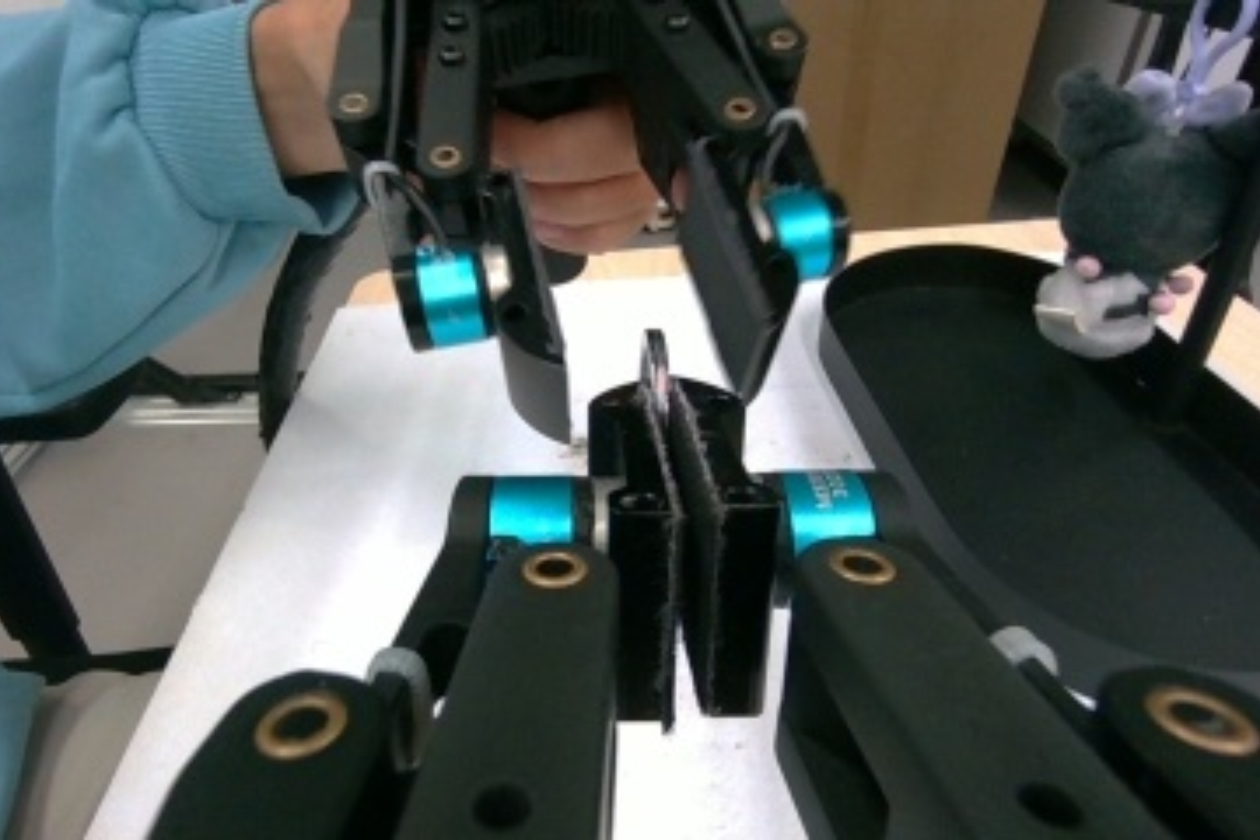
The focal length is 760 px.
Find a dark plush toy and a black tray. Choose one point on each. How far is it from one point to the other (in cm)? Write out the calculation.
Dark plush toy: pixel (1156, 145), depth ~ 30.4 cm
Black tray: pixel (1125, 530), depth ~ 31.4 cm
Offset across the image ~ 15.7 cm
Depth offset = 31.4 - 30.4 = 1.0 cm
Total distance = sqrt(offset across the image**2 + depth offset**2) = sqrt(15.7**2 + 1.0**2) = 15.7 cm
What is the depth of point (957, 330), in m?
0.436
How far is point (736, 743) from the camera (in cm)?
25.6
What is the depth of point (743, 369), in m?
0.131
